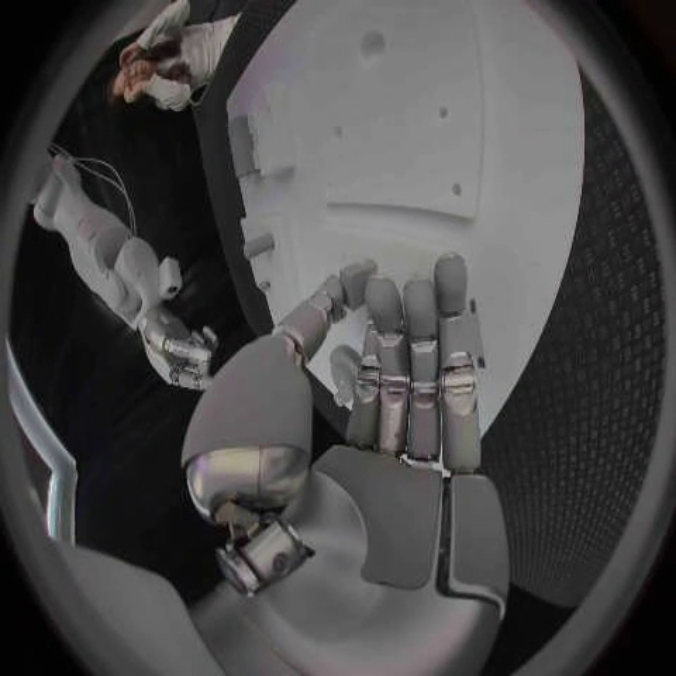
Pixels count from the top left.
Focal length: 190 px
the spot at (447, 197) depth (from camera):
3.0 inches
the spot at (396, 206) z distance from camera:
4.1 inches
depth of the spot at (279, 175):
6.7 inches
